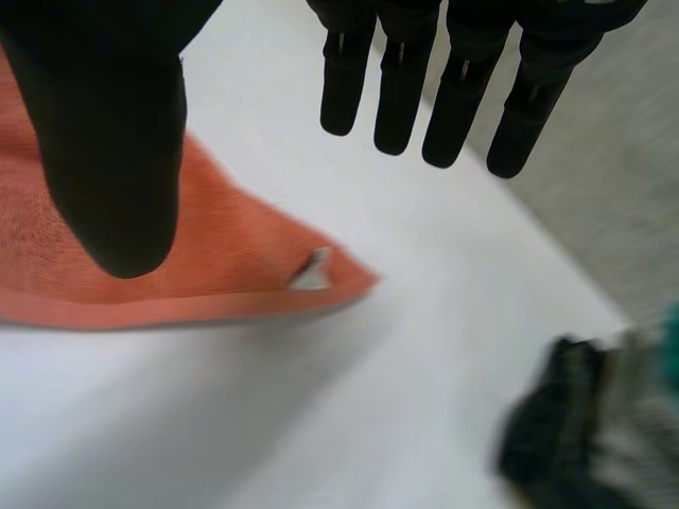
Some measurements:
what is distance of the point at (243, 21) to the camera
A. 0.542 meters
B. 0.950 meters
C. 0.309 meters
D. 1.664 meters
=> A.
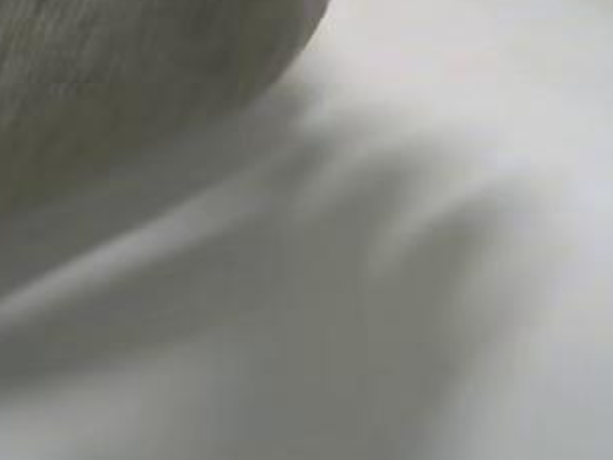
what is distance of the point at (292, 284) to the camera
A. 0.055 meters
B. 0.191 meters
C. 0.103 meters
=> B.
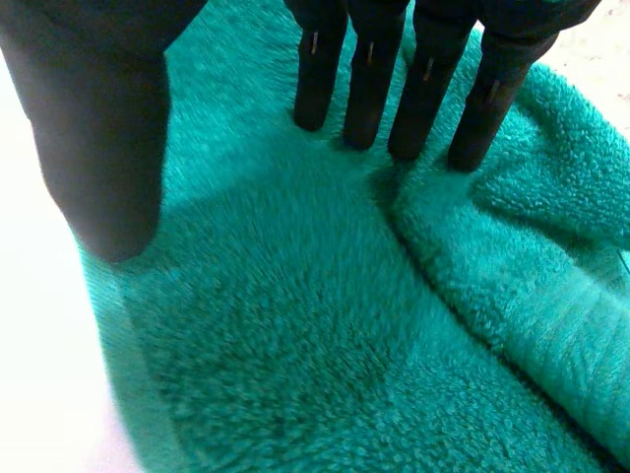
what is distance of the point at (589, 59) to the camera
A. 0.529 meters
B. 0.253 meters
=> A.
